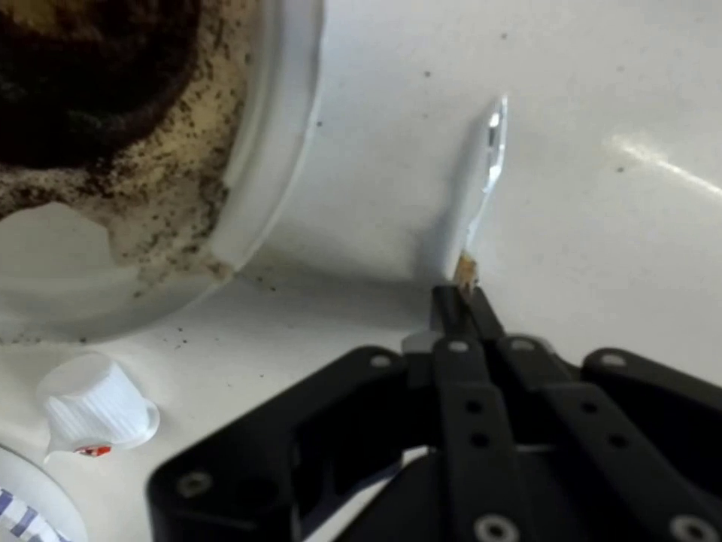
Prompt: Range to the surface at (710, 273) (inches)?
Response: The camera is 6.2 inches from the surface at (710, 273).

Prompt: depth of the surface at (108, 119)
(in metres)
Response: 0.152 metres.

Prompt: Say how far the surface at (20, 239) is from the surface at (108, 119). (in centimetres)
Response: Approximately 4.0 centimetres.

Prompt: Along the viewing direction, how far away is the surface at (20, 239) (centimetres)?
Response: Approximately 14.1 centimetres.

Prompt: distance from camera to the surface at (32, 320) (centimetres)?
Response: About 12.7 centimetres.

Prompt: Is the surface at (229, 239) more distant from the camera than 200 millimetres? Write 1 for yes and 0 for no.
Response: 0

